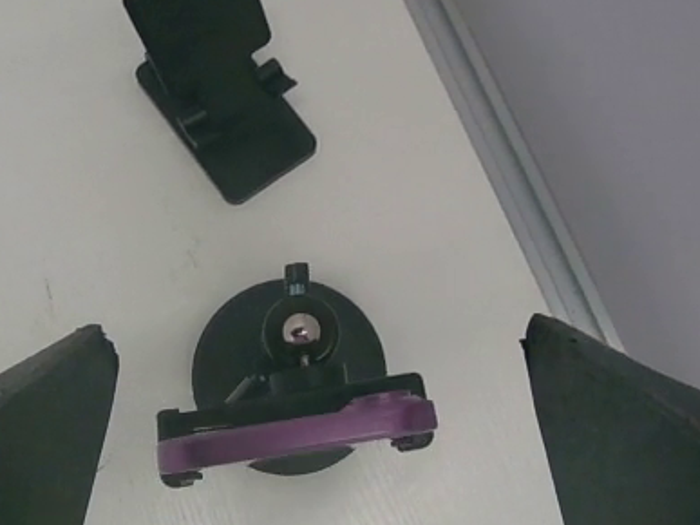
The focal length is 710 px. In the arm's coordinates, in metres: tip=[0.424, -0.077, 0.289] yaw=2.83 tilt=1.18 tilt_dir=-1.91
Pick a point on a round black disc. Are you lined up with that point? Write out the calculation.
Round black disc: pixel (228, 350)
Going straight down, the gripper lands at: (308, 383)
Gap right in the image ≈ -0.042 m
Gap up in the image ≈ 0.038 m
Image right, in the arm's axes = (cos(yaw), sin(yaw)) = (cos(2.83), sin(2.83)) = (-0.952, 0.307)
Image up, in the arm's axes = (-sin(yaw), cos(yaw)) = (-0.307, -0.952)
Move = gap right * image right + gap up * image up = -0.042 * (-0.952, 0.307) + 0.038 * (-0.307, -0.952) = (0.028, -0.049) m
New position = tip + move = (0.424, -0.077) + (0.028, -0.049) = (0.452, -0.126) m
Length of the move = sqrt(0.028^2 + (-0.049)^2) = 0.056 m
Lined up (within 0.02 m)? 0.056 >= 0.02, so no
